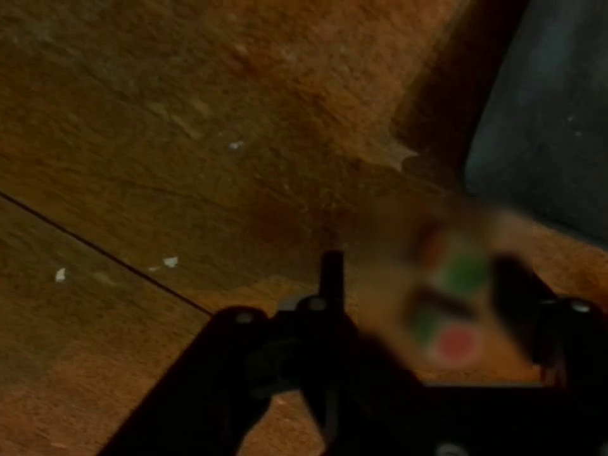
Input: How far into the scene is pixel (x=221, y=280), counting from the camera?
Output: 17.6 cm
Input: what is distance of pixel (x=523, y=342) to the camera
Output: 14.0 cm
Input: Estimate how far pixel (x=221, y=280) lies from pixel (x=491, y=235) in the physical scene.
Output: 10.4 cm
